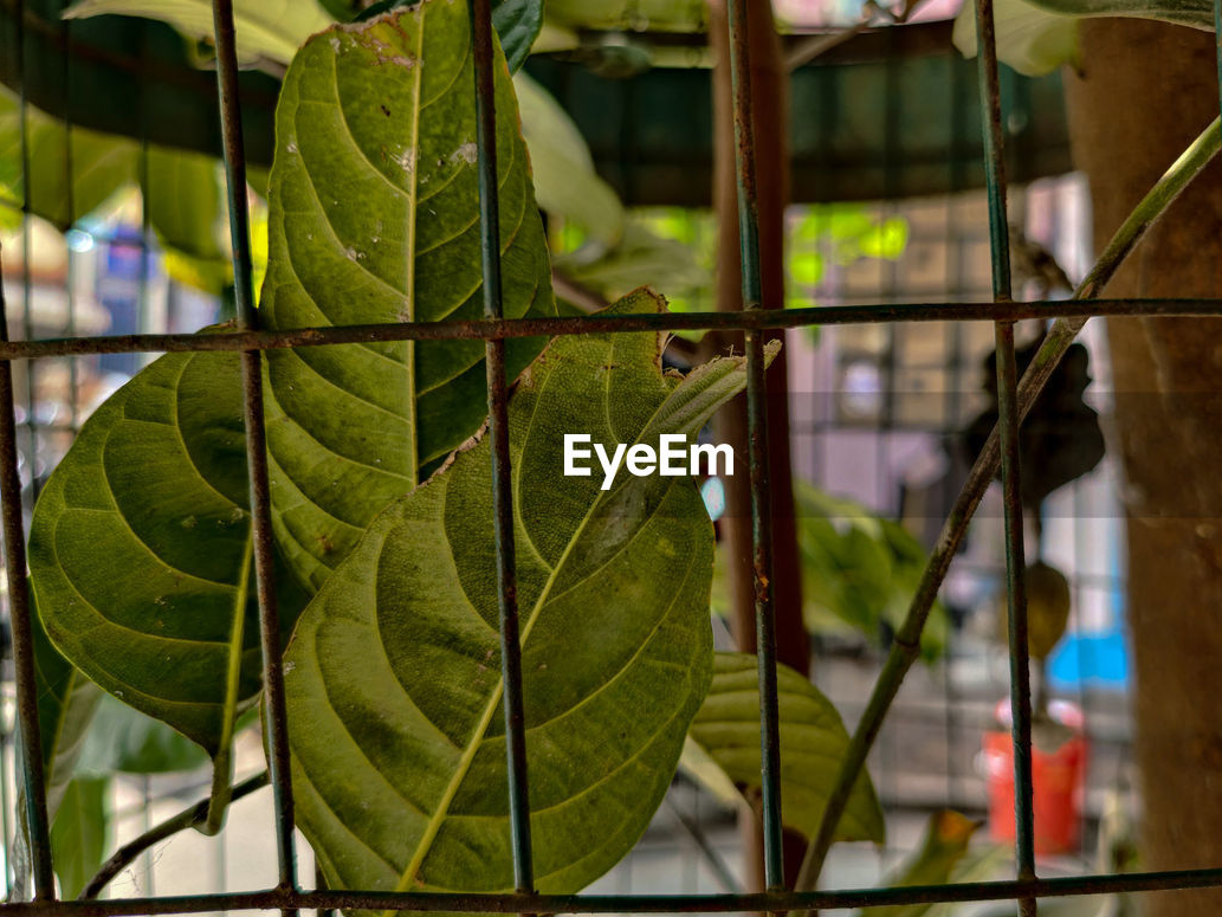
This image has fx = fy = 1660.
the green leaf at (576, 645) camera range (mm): 360
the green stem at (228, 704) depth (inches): 15
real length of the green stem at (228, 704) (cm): 7
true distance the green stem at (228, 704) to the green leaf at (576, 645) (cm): 9
